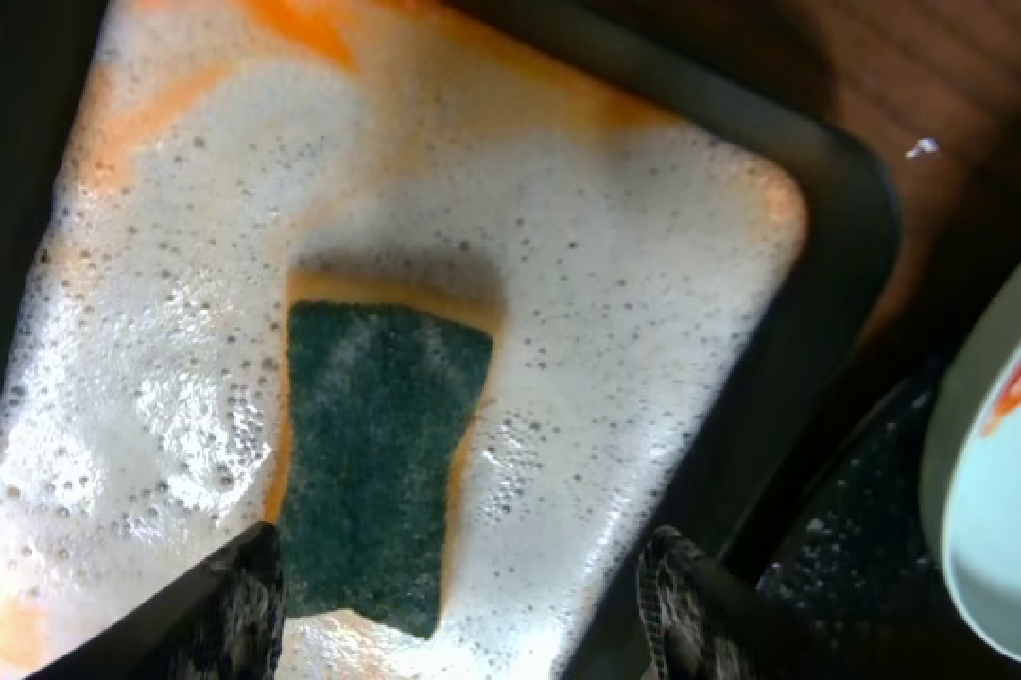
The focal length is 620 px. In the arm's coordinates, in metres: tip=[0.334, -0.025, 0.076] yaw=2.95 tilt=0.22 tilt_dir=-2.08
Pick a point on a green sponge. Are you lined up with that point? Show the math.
Green sponge: pixel (388, 361)
Spot straight below the gripper: (441, 403)
Offset right in the image ≈ -0.014 m
Offset up in the image ≈ 0.011 m
Image right, in the arm's axes = (cos(yaw), sin(yaw)) = (cos(2.95), sin(2.95)) = (-0.982, 0.190)
Image up, in the arm's axes = (-sin(yaw), cos(yaw)) = (-0.190, -0.982)
Move = offset right * image right + offset up * image up = -0.014 * (-0.982, 0.190) + 0.011 * (-0.190, -0.982) = (0.012, -0.013) m
New position = tip + move = (0.334, -0.025) + (0.012, -0.013) = (0.346, -0.038) m
Distance to move = sqrt(0.012^2 + (-0.013)^2) = 0.018 m
Lined up (within 0.02 m)? 0.018 < 0.02, so yes
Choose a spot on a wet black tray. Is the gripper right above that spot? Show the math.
Wet black tray: pixel (38, 31)
Spot straight below the gripper: (441, 403)
Offset right in the image ≈ -0.095 m
Offset up in the image ≈ 0.091 m
Image right, in the arm's axes = (cos(yaw), sin(yaw)) = (cos(2.95), sin(2.95)) = (-0.982, 0.190)
Image up, in the arm's axes = (-sin(yaw), cos(yaw)) = (-0.190, -0.982)
Move = offset right * image right + offset up * image up = -0.095 * (-0.982, 0.190) + 0.091 * (-0.190, -0.982) = (0.076, -0.107) m
New position = tip + move = (0.334, -0.025) + (0.076, -0.107) = (0.410, -0.132) m
Distance to move = sqrt(0.076^2 + (-0.107)^2) = 0.131 m
Lined up (within 0.02 m)? 0.131 >= 0.02, so no
